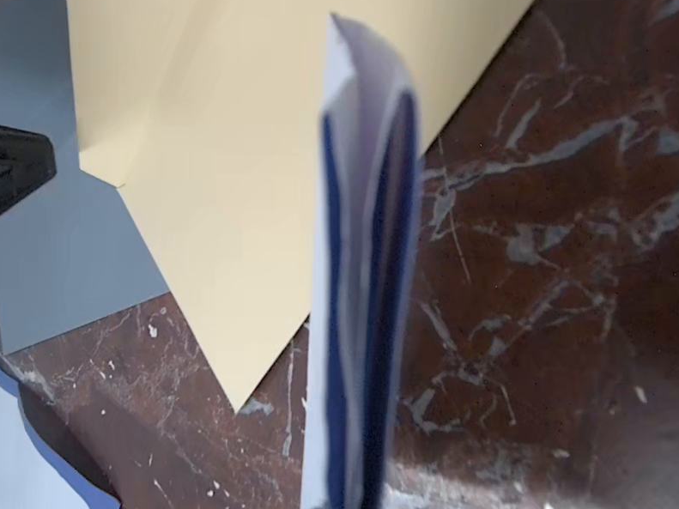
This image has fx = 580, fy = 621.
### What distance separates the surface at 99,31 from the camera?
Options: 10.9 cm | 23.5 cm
23.5 cm

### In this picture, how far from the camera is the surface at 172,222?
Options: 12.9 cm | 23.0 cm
23.0 cm

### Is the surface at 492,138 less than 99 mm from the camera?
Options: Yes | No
No

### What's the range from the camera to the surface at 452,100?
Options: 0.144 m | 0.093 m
0.144 m

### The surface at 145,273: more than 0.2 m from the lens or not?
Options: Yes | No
Yes

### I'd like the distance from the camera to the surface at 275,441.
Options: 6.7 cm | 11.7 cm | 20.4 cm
20.4 cm

